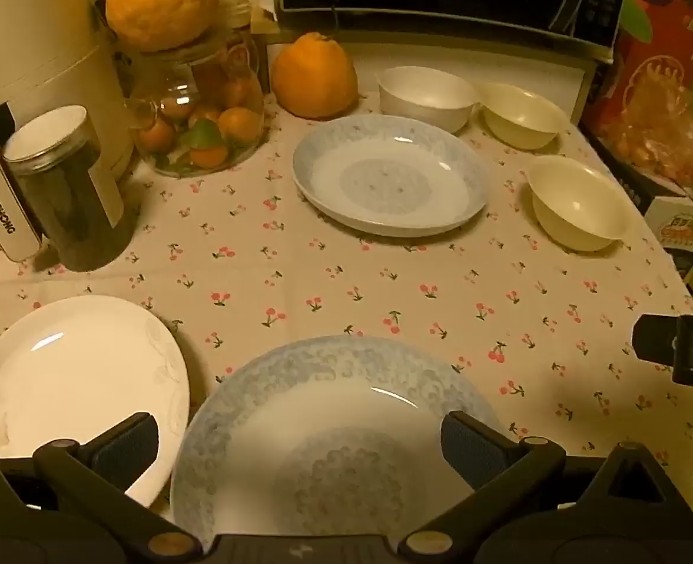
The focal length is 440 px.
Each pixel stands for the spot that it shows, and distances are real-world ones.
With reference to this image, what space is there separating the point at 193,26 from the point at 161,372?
10.72 inches

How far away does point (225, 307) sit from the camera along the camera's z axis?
297 mm

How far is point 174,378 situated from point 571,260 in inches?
12.99

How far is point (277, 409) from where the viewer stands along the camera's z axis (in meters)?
0.240

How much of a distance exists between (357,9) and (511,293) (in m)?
0.348

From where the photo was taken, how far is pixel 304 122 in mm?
467

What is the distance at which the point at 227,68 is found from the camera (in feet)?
1.229

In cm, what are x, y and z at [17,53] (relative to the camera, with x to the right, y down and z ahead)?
(-24.0, -18.2, 22.8)

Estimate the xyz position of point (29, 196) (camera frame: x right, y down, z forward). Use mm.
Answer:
(-226, -67, 252)

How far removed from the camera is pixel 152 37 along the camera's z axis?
28.8 centimetres

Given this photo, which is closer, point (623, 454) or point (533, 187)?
point (623, 454)

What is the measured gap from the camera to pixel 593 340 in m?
0.298

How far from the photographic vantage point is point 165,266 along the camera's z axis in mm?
321

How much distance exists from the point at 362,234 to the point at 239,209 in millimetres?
106

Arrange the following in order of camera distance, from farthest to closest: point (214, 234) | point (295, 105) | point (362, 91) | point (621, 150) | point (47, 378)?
point (621, 150) > point (362, 91) > point (295, 105) > point (214, 234) > point (47, 378)

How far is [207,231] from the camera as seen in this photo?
0.345 meters

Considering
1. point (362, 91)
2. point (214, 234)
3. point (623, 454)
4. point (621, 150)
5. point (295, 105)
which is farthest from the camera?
point (621, 150)

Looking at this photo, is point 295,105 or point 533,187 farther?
point 295,105

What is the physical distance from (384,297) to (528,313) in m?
0.112

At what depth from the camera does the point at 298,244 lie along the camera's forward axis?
13.41 inches

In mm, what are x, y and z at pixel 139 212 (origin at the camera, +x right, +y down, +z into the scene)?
(-185, -65, 361)

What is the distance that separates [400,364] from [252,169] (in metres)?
0.244

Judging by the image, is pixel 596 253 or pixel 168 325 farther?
pixel 596 253
